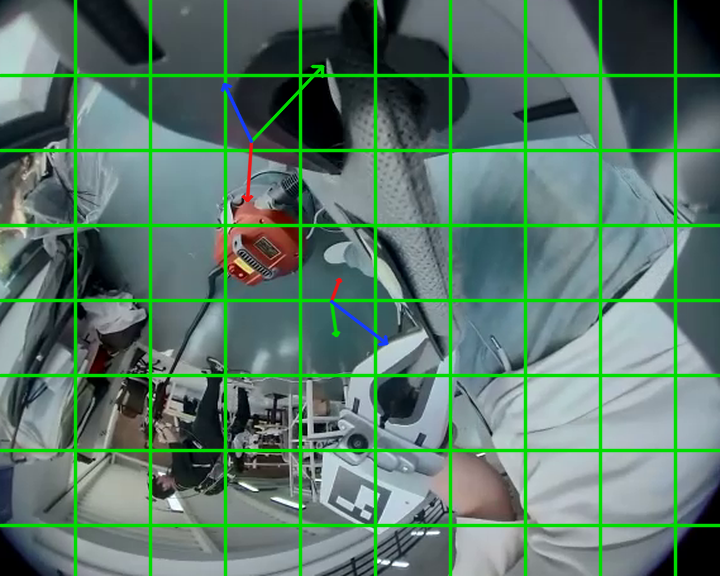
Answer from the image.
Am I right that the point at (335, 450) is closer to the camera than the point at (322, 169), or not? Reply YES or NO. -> NO
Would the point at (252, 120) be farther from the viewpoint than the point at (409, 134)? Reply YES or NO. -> NO
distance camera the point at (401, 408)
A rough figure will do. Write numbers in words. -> one hundred fifty-eight millimetres
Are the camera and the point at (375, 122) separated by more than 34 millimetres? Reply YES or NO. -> YES
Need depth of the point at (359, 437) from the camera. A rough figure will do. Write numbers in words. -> one hundred thirty-seven millimetres
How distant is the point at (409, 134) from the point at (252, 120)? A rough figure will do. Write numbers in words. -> sixty-three millimetres
